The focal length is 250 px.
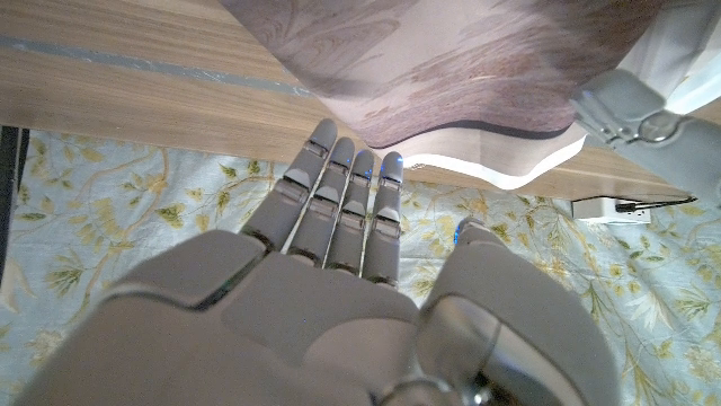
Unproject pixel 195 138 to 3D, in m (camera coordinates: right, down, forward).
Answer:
(-0.294, -0.118, 0.434)

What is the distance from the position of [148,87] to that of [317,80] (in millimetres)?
248

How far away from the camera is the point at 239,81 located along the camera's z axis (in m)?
0.27

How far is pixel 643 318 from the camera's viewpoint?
59.1 cm

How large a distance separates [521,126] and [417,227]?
0.34m

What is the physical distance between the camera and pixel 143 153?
50.3 cm

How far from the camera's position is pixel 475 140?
0.808 ft

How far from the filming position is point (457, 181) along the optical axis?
21.61 inches

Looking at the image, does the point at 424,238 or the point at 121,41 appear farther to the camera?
the point at 424,238

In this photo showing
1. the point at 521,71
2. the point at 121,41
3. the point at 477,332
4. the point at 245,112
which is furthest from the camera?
the point at 245,112

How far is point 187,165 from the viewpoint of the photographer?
1.676ft

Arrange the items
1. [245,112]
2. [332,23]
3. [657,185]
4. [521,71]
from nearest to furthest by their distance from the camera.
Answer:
[332,23] < [521,71] < [245,112] < [657,185]

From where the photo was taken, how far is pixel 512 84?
0.20 metres

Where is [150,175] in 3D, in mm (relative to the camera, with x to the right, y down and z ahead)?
(-431, -68, 502)

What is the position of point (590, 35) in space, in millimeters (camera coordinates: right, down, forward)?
(143, -103, 159)

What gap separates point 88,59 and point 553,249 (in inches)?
32.49

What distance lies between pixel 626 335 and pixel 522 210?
0.34 metres

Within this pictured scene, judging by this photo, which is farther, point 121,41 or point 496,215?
point 496,215

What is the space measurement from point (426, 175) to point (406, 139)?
0.27m

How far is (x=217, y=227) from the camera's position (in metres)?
0.51

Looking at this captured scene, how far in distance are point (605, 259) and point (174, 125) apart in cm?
95.1

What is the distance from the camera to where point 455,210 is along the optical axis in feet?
1.83

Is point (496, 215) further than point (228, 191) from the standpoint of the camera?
Yes
